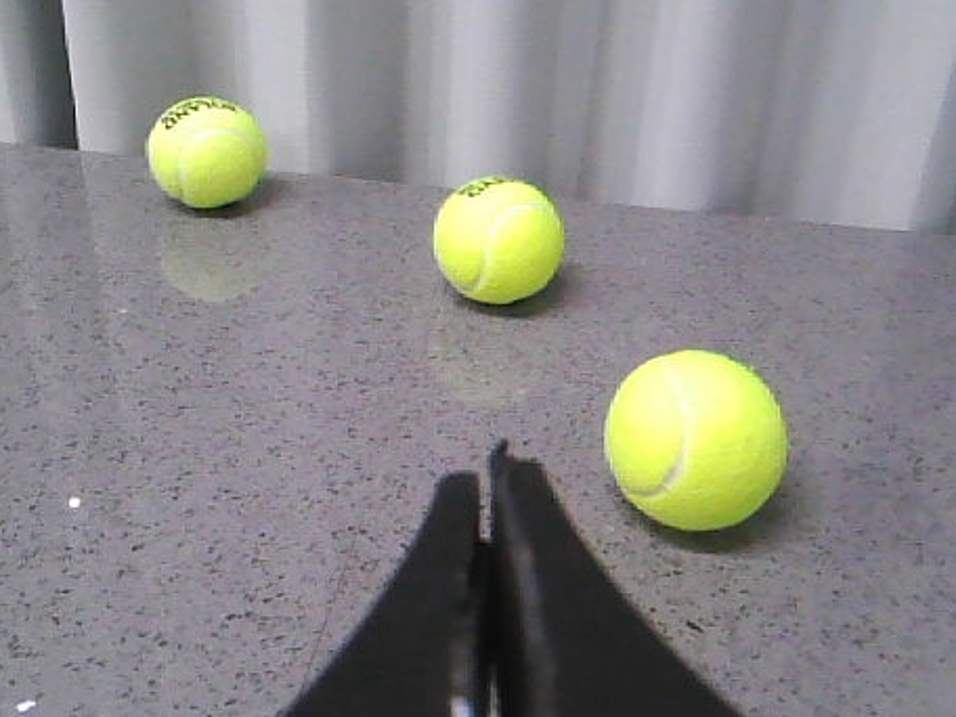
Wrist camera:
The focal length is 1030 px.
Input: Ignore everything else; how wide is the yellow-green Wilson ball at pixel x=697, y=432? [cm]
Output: Approximately 6.6 centimeters.
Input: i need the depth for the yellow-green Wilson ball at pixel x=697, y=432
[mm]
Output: The camera is 366 millimeters from the yellow-green Wilson ball at pixel x=697, y=432.
